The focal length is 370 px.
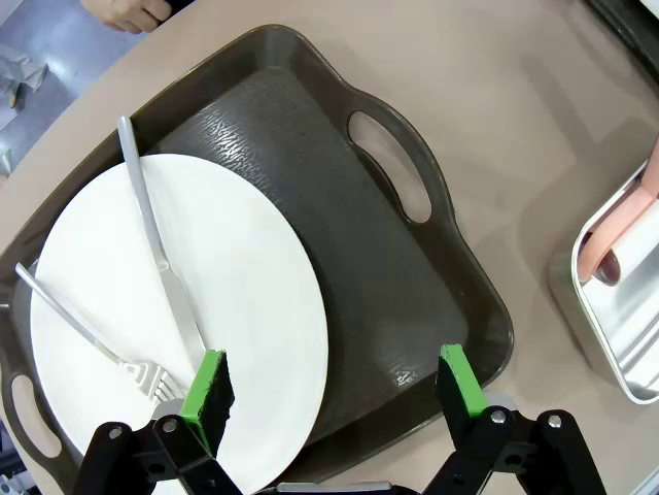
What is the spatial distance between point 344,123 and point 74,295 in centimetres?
24.4

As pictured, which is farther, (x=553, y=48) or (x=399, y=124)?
(x=553, y=48)

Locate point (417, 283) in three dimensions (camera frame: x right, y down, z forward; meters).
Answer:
(0.056, 0.019, 0.231)

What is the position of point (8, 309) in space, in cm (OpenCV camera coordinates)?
(-32.2, 5.7, 27.2)

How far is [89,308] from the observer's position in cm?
24.6

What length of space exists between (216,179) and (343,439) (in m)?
0.186

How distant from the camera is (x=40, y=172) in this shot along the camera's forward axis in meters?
0.286

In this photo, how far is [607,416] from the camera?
0.206 m

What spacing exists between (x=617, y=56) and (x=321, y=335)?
35.1 centimetres

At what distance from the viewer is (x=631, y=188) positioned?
18.2cm

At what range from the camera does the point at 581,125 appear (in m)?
0.231

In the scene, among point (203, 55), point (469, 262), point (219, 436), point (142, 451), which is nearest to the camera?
point (142, 451)

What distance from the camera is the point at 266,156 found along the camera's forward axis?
252 millimetres

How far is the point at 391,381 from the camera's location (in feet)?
0.743

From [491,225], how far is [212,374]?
19.6 cm

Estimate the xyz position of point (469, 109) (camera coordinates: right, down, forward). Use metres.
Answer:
(0.100, -0.103, 0.242)

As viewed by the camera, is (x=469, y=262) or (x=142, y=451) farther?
(x=469, y=262)

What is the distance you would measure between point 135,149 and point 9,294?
22.0cm

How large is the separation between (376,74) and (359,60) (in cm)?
1.8

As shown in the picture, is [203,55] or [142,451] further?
[203,55]

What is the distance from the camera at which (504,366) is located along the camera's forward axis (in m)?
0.195

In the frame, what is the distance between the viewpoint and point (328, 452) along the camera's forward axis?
0.711 ft

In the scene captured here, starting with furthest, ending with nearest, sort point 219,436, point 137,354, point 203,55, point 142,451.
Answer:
point 203,55
point 137,354
point 219,436
point 142,451
